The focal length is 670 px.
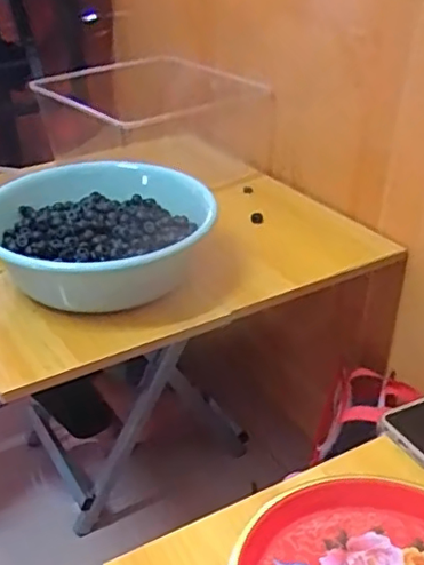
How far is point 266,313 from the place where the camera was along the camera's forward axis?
140.2 cm

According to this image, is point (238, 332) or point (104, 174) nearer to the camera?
point (104, 174)

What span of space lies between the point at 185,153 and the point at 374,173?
40.1 centimetres

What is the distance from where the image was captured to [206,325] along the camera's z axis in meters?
0.796

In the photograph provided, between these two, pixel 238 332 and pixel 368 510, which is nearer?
pixel 368 510

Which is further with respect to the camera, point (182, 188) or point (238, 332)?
point (238, 332)

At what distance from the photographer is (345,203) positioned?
0.982m

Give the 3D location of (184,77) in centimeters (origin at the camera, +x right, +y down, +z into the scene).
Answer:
(-5.1, -35.5, 123.4)

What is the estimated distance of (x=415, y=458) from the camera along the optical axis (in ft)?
1.980

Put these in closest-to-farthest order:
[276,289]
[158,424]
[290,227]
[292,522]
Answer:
[292,522] < [276,289] < [290,227] < [158,424]

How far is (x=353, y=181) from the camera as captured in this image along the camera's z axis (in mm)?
962

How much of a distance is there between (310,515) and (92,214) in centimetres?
47.0

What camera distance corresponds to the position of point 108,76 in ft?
3.880

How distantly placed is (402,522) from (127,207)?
0.532 m

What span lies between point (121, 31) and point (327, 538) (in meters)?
1.136

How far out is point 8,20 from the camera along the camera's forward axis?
1432 millimetres

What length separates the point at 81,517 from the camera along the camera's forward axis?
1043mm

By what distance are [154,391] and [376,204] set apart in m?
0.426

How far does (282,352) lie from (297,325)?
76 mm

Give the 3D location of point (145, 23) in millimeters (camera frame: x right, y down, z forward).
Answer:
(-132, -494, 1367)

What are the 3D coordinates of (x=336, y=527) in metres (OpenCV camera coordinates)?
(0.103, 0.202, 0.534)

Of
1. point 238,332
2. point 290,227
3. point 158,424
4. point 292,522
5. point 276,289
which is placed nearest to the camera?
point 292,522

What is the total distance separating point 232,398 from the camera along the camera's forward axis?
1494 millimetres
